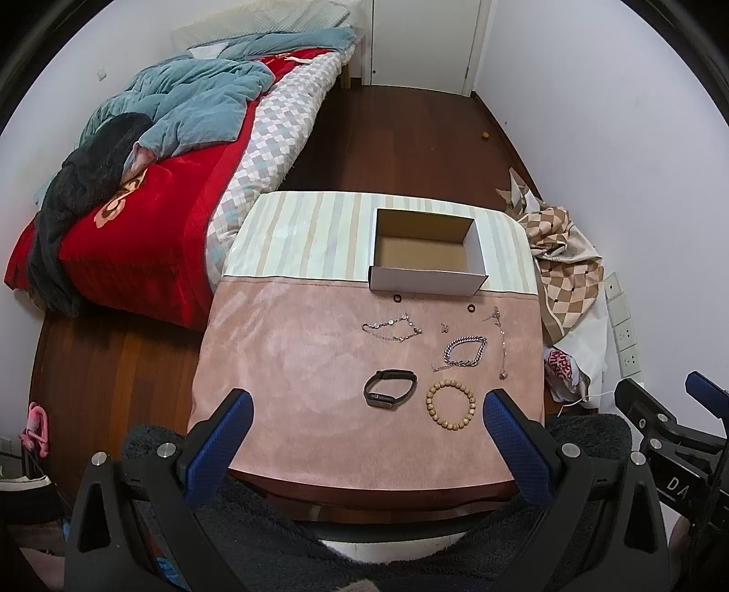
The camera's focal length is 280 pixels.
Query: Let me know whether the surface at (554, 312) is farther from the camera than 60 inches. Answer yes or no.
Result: No.
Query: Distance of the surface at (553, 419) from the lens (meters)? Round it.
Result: 0.42 meters.
